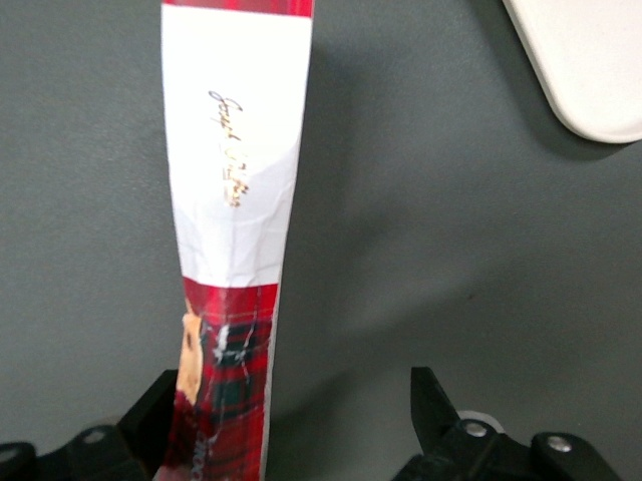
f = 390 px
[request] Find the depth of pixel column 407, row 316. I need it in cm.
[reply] 20.1
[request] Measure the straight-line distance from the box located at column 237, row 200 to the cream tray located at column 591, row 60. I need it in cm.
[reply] 18.2
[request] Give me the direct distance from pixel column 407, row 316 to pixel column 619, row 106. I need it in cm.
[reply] 14.2
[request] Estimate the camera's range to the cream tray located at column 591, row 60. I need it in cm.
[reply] 17.9
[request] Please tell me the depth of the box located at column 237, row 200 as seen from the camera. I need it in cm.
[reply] 10.3
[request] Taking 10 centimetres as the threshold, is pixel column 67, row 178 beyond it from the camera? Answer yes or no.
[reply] Yes.
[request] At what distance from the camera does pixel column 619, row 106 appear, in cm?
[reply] 18.3
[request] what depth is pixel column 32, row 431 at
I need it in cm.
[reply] 20.8
